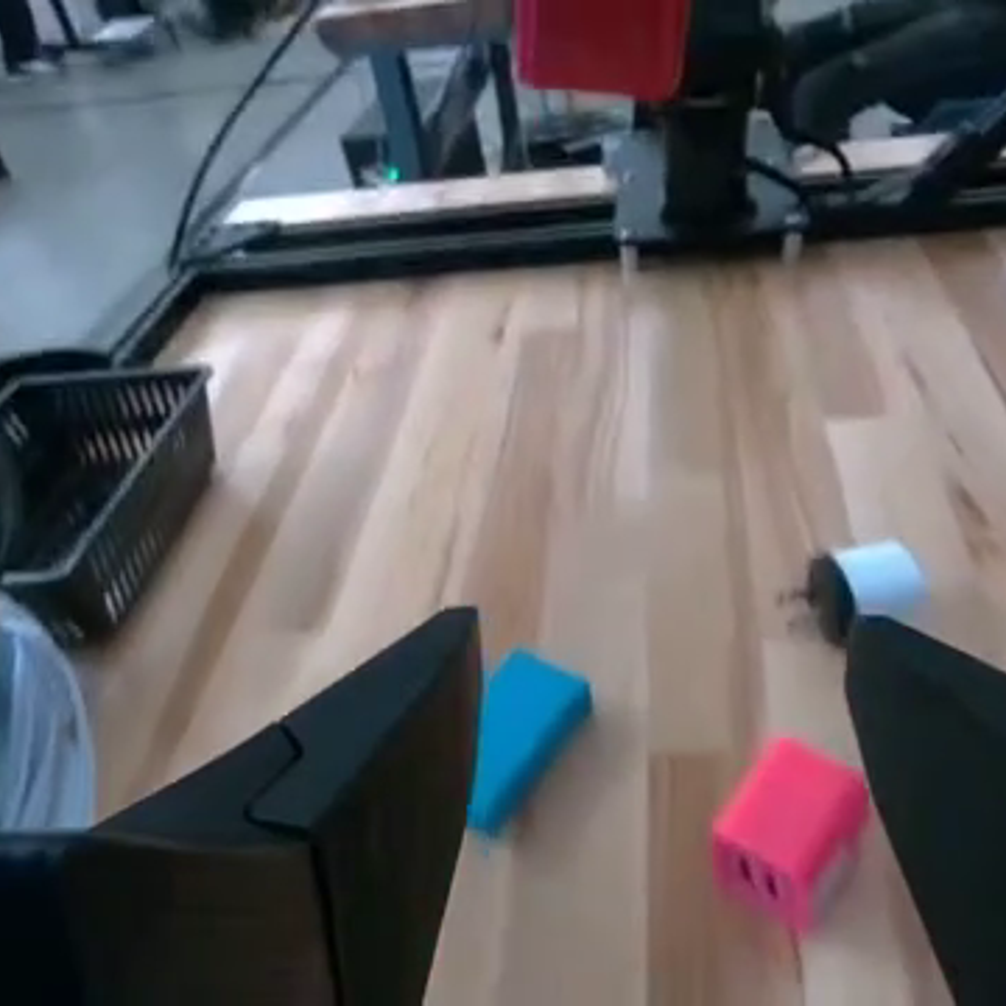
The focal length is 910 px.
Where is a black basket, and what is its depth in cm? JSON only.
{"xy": [110, 428], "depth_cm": 49.9}
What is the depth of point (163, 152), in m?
3.752
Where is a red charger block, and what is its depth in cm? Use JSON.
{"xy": [792, 820], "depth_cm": 26.4}
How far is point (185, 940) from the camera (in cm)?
4.4
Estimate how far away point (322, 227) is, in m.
0.709
